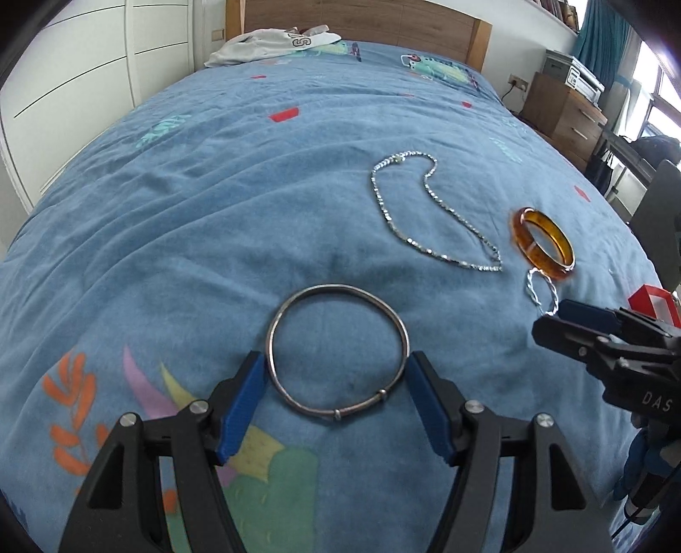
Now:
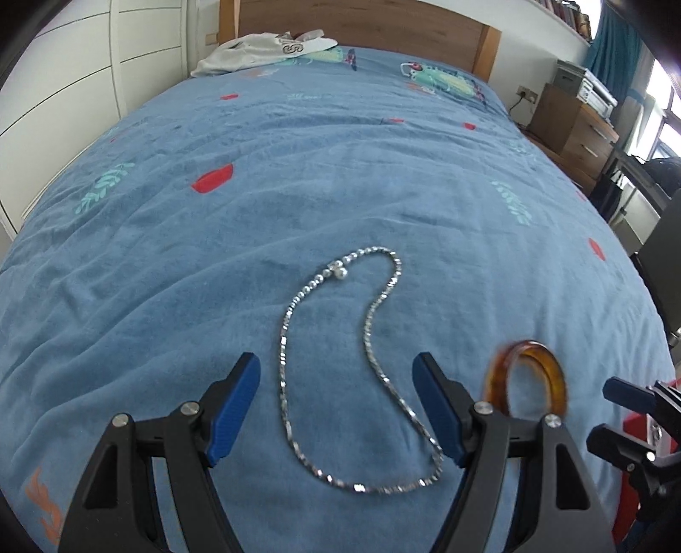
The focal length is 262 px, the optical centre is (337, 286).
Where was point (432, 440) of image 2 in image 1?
[488, 244]
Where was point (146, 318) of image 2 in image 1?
[257, 175]
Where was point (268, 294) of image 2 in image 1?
[356, 164]
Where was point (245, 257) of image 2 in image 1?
[333, 147]
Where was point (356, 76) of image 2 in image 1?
[363, 66]
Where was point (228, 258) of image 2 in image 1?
[320, 147]
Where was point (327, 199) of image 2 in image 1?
[378, 128]
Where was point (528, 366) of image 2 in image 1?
[537, 230]
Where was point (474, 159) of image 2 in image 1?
[473, 123]
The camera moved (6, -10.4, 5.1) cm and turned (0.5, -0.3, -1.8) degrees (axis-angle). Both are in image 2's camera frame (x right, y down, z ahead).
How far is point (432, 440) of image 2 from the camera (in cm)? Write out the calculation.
Match in image 1: (488, 244)
Lens distortion: too large to triangulate
Depth ≈ 11.0 cm
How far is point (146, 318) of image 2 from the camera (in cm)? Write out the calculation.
Match in image 1: (257, 175)
Lens distortion: too large to triangulate
Depth ≈ 12.8 cm
